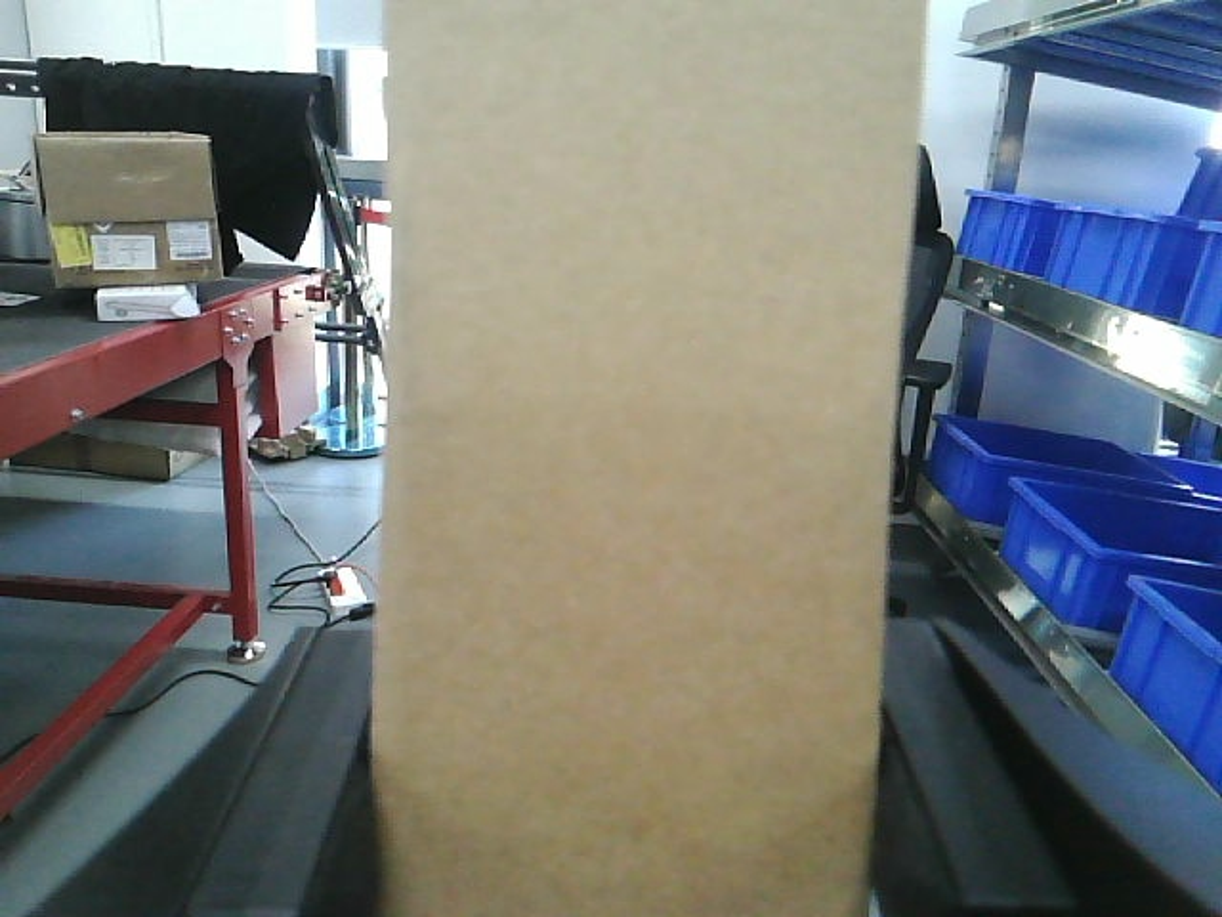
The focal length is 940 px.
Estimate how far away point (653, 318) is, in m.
0.080
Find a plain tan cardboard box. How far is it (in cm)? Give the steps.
Location: (655, 195)
Opposite edges: (389, 453), (889, 463)
Size in pixels = √((889 − 389)² + (463 − 453)²) = 500 px
Physical size ≈ 4.3 cm
Distance from the camera = focal length × physical size / size in pixels = 940 × 4.3 / 500 = 8.1 cm
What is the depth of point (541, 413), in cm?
8.1
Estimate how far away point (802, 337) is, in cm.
8.0
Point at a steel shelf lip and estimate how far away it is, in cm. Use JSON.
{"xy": [1051, 644], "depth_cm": 165.2}
